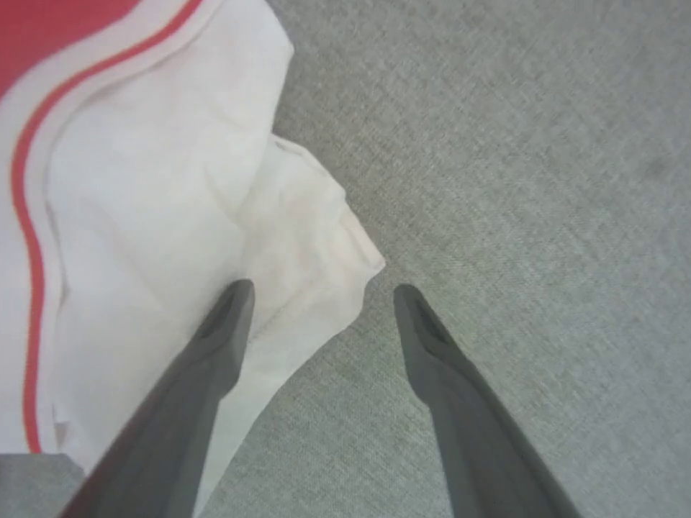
closer to viewer the spot at pixel 355,419 vs the spot at pixel 231,93: The spot at pixel 231,93
closer to viewer the spot at pixel 551,158 vs the spot at pixel 136,50: The spot at pixel 136,50
distance from camera to the spot at pixel 545,241: 13 cm
depth at the spot at pixel 474,224: 12 cm
the spot at pixel 474,224 → the spot at pixel 545,241 length: 3 cm
the spot at pixel 471,189 to the spot at pixel 355,419 dist: 8 cm
